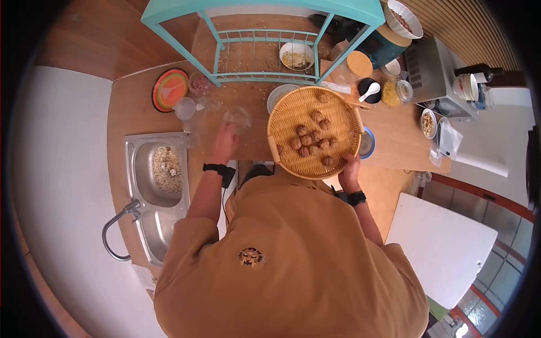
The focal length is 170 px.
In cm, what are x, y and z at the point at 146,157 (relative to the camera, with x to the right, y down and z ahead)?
(-70.6, -6.8, 75.8)

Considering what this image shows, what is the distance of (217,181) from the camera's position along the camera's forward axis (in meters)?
0.48

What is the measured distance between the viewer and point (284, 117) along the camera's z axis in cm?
50.1

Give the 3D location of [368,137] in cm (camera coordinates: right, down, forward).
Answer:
(41.0, -14.4, 68.1)

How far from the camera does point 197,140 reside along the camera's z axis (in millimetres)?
672

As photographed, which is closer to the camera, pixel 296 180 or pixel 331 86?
pixel 296 180

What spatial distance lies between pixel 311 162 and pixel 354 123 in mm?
184

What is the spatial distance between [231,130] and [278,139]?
0.531ft

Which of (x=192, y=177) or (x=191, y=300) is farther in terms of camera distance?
(x=192, y=177)

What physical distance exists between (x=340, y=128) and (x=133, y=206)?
3.270ft

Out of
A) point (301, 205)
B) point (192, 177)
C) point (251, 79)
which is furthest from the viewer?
point (192, 177)

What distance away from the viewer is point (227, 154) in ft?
1.72

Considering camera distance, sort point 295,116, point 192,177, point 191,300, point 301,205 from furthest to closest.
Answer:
point 192,177
point 295,116
point 301,205
point 191,300

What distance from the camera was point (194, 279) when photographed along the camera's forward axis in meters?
0.18

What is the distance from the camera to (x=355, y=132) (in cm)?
49.3

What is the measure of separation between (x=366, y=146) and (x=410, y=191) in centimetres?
172.1

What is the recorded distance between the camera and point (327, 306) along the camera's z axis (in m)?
0.15

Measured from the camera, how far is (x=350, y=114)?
0.48m

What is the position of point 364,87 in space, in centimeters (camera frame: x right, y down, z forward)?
(36.6, -34.1, 59.7)

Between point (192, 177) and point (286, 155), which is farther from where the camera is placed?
point (192, 177)

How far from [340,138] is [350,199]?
187 millimetres

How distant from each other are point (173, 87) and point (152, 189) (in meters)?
0.57

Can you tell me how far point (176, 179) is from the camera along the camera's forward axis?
84.9cm
